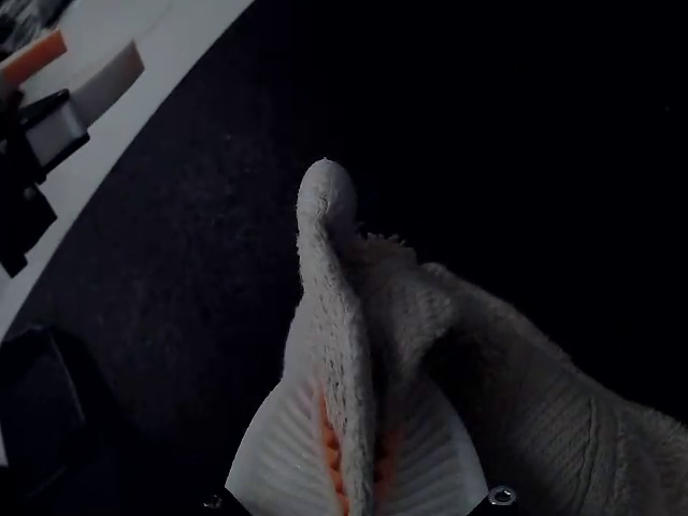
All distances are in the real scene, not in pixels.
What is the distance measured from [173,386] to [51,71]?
0.719 m

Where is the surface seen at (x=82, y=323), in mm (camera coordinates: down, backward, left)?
(37, -367, 184)

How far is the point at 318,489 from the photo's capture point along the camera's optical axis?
10.7 centimetres

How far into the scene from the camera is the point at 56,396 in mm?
351

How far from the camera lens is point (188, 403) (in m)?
0.276

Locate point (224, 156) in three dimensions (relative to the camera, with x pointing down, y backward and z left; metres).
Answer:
(-0.067, -0.340, 0.075)

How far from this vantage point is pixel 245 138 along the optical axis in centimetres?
33.4

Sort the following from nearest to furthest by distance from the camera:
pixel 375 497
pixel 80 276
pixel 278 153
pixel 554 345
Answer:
1. pixel 375 497
2. pixel 554 345
3. pixel 278 153
4. pixel 80 276

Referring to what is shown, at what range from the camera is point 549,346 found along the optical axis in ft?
0.600

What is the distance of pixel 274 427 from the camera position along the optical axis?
119 millimetres

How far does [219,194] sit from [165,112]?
0.434 feet

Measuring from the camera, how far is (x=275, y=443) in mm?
116

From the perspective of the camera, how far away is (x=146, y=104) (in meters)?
0.449

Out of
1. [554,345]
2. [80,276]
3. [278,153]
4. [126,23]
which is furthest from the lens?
[126,23]

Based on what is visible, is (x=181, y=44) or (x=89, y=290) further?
(x=181, y=44)

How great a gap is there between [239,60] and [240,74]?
1.8cm

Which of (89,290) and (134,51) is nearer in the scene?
(134,51)

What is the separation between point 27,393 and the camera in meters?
0.379

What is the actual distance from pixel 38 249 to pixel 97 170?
0.317 feet

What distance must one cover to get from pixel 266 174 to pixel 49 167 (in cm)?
14.9

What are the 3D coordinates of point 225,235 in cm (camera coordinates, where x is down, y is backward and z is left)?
(-1.7, -30.9, 6.7)

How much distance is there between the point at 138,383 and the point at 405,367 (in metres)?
0.228

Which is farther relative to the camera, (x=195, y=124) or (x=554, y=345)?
(x=195, y=124)
